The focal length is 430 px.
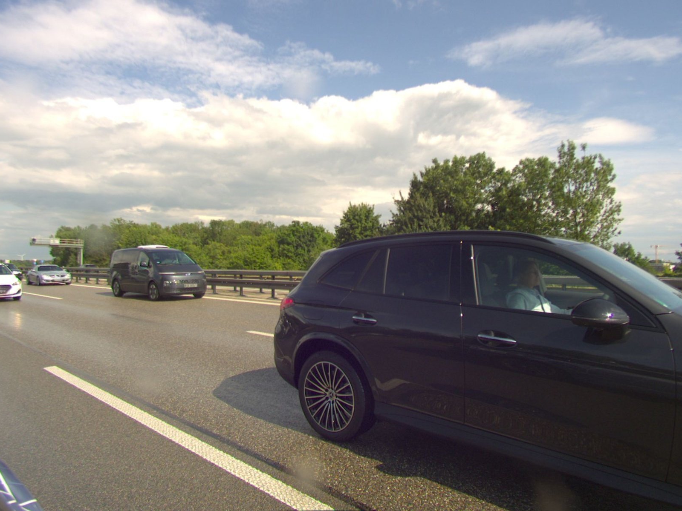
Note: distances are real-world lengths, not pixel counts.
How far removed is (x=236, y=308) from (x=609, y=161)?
103 ft

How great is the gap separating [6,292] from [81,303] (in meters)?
3.51

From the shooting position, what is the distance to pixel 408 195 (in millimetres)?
44559

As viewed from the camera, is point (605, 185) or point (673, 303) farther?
point (605, 185)

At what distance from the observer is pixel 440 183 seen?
42.6 metres

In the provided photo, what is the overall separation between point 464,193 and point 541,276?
3815 centimetres

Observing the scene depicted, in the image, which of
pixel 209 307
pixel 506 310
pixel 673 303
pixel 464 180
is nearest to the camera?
pixel 673 303

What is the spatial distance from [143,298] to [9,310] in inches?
155

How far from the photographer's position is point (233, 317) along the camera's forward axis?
10904mm

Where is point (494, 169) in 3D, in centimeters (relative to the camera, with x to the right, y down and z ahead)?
(1409, -773, 3947)

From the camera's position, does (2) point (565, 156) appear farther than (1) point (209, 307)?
Yes

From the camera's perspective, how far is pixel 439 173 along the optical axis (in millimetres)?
40166

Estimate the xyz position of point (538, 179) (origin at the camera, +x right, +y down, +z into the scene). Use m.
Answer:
(17.48, -6.61, 38.20)

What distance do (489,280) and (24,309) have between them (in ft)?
47.9

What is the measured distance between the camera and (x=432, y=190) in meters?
43.8

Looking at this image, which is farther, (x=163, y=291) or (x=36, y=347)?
(x=163, y=291)

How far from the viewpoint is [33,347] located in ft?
23.6

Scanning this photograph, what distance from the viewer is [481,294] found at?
3723 millimetres

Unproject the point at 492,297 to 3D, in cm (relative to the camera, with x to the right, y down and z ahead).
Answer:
(132, 36, 377)

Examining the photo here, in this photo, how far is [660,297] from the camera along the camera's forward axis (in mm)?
3197

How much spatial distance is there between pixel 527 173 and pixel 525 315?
34.9 metres

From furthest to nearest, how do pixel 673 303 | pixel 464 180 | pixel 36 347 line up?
pixel 464 180
pixel 36 347
pixel 673 303

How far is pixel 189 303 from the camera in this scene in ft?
46.7
